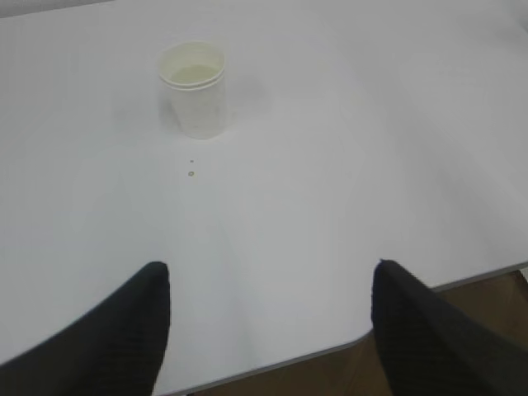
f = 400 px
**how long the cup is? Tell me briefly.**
Estimated 10.5 cm.

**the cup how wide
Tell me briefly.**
Close to 5.7 cm.

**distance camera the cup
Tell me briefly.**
It's 46.1 cm away.

